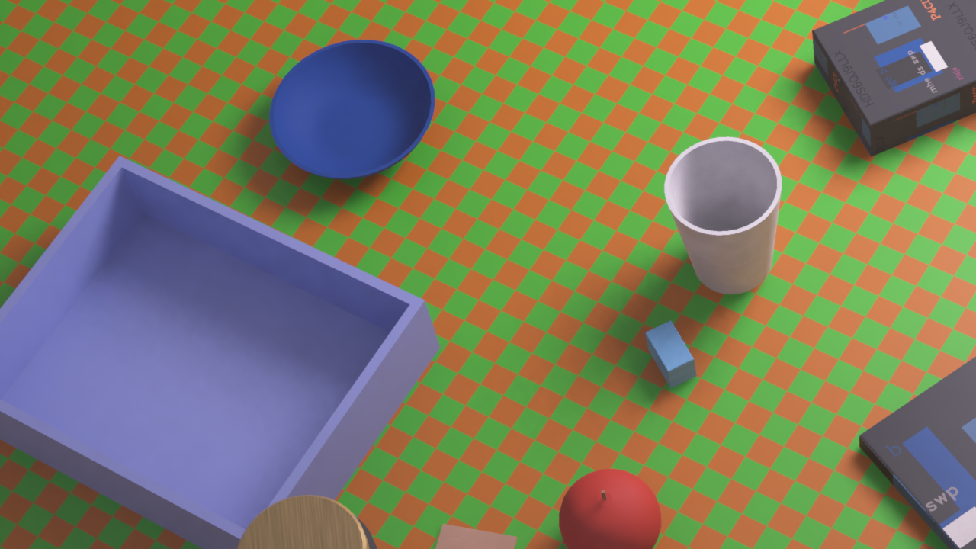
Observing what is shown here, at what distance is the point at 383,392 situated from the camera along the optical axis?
1.749 meters

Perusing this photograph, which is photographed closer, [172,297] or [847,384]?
[847,384]

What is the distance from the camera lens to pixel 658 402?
175.3 cm

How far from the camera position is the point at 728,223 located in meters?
1.808

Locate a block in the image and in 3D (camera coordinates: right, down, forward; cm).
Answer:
(671, 354), at (12.4, 5.4, 174.4)

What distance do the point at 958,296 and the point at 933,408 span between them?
9.8 centimetres

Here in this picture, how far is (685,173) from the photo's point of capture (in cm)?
175.0

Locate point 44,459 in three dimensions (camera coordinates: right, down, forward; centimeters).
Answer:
(-30.7, 12.8, 179.1)

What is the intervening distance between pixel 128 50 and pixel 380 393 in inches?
15.73

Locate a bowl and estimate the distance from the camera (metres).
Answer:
(352,109), 1.915 metres

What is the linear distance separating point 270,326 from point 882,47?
0.476m

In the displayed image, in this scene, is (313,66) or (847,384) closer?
(847,384)

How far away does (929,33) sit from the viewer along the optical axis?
1.829 m

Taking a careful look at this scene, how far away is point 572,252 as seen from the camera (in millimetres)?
1826

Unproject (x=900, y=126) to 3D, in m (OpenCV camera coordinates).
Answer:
(0.289, -0.103, 1.813)

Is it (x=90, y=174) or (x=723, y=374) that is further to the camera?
(x=90, y=174)

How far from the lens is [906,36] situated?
183.1 cm

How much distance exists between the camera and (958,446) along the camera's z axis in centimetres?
168.5

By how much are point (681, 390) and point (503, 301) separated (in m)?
0.146
